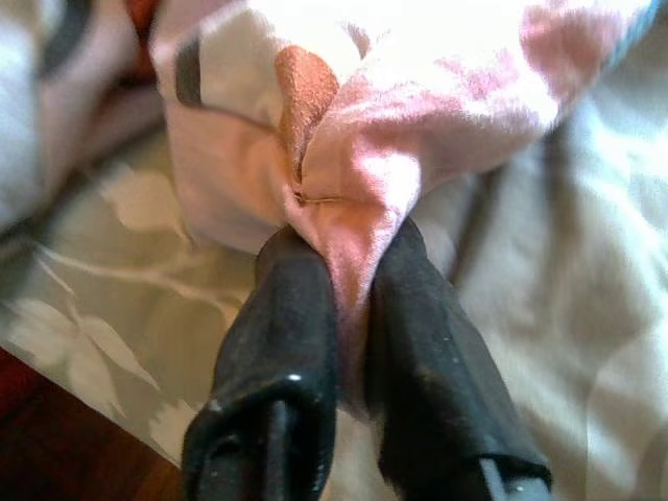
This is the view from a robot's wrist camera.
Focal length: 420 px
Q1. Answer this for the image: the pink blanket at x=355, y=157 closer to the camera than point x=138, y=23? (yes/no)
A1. Yes

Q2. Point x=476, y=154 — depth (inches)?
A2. 3.6 in

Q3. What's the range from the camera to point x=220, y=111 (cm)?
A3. 10.4 cm

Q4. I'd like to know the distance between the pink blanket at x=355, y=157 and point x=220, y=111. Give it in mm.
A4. 45 mm

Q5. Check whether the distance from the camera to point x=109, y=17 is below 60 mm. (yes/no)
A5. No

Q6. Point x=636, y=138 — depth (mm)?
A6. 126 mm

